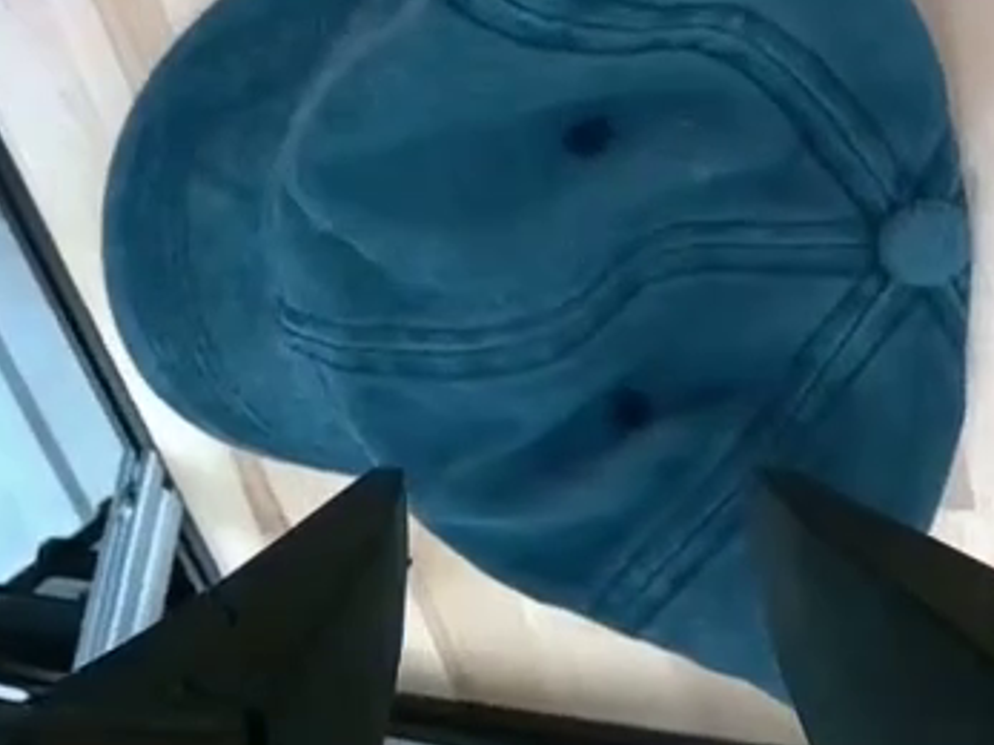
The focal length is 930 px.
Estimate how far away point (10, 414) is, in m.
2.221
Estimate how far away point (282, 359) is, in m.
0.231
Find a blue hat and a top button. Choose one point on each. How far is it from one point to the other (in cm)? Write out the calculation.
Blue hat: pixel (537, 247), depth ~ 17.5 cm
Top button: pixel (926, 230), depth ~ 17.1 cm
Gap across the image ~ 7.2 cm
Depth gap = 17.5 - 17.1 = 0.4 cm
Distance = sqrt(gap across the image**2 + depth gap**2) = sqrt(7.2**2 + 0.4**2) = 7.2 cm
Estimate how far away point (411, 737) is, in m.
0.338
